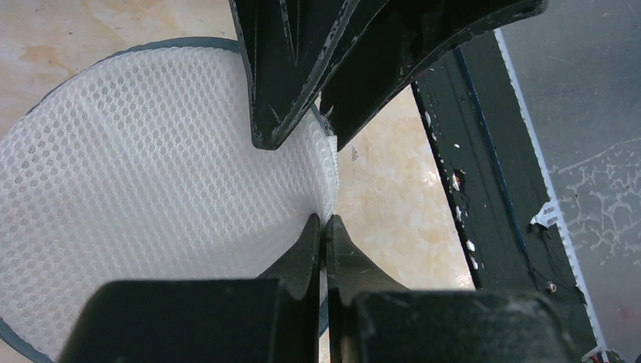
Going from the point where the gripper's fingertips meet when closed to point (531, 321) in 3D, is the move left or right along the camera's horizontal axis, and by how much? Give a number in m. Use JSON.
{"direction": "right", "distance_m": 0.020}

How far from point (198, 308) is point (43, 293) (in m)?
0.145

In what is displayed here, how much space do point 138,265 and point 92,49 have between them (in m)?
0.172

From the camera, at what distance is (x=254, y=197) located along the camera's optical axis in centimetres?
15.2

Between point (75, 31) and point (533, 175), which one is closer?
point (75, 31)

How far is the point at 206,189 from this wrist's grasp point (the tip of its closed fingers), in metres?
0.058

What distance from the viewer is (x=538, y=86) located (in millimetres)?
358

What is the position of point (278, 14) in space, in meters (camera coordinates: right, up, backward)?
(-0.017, 0.059, -0.115)

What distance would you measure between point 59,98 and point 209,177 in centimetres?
6.9

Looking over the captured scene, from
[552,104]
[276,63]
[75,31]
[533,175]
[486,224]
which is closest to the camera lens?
[276,63]

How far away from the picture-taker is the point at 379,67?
153 mm

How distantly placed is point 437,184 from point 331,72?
0.716 feet

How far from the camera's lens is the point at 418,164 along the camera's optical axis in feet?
0.982

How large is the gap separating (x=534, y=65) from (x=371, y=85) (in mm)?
305

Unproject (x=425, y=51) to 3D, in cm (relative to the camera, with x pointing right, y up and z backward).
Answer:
(4.3, 5.6, -14.1)

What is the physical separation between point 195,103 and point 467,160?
258 mm

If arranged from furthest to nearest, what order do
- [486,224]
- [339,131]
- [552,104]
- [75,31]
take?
[552,104]
[486,224]
[75,31]
[339,131]

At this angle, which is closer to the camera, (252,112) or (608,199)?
(252,112)

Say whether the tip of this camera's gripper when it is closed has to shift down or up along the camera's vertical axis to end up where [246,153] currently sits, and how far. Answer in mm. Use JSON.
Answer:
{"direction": "up", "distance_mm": 33}

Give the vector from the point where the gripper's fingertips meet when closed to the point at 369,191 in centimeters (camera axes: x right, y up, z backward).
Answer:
(3.7, 1.1, -13.0)

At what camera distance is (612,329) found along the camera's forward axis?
34.4 centimetres

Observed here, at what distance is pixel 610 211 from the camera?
0.367m

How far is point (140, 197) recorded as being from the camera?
14.5 cm

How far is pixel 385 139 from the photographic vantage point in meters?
0.291

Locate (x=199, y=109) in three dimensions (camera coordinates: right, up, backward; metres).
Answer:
(-0.059, 0.034, -0.152)

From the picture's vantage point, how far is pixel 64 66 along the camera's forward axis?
0.714 feet

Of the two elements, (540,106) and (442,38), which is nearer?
(442,38)
